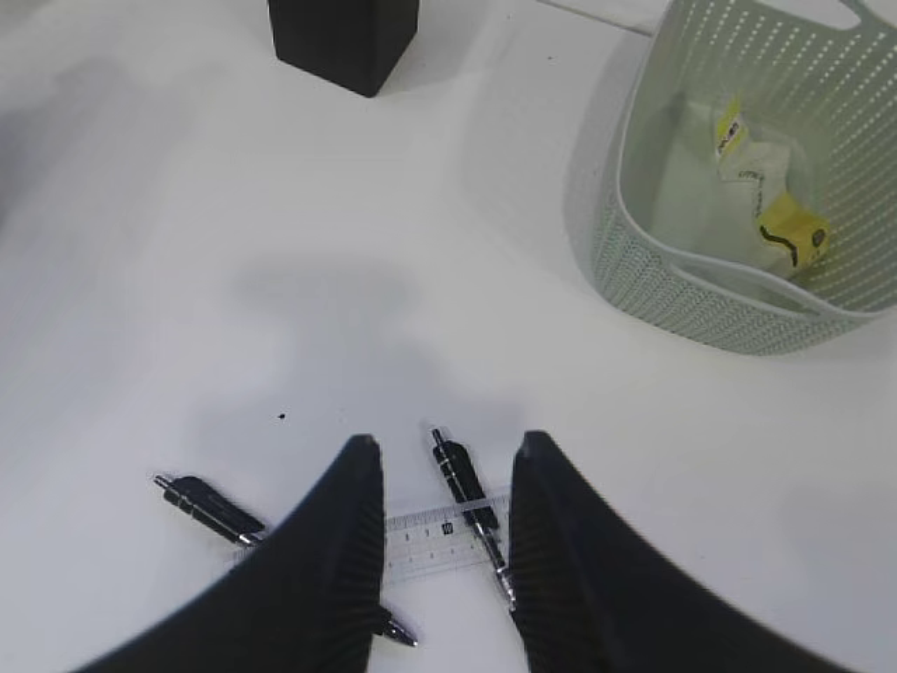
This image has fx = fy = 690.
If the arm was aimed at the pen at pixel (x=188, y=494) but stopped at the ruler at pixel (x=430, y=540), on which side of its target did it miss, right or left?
right
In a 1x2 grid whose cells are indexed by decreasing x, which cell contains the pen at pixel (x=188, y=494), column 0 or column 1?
column 1
